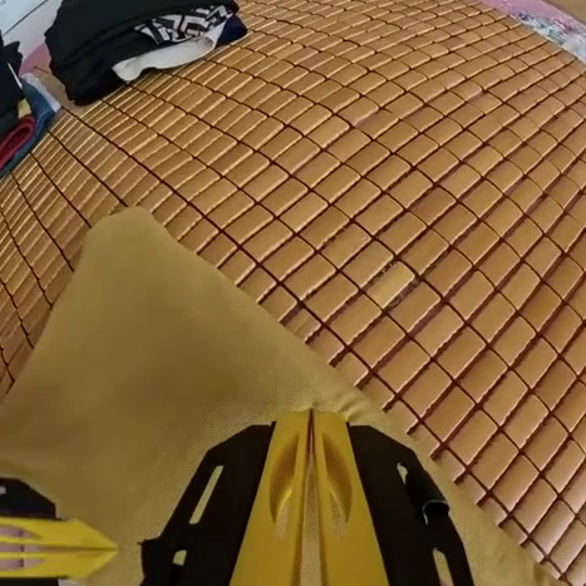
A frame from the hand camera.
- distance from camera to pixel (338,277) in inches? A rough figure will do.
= 11
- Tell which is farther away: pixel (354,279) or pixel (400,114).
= pixel (400,114)
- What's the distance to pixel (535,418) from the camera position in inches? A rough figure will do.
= 8
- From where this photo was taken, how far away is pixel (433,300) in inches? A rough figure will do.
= 10
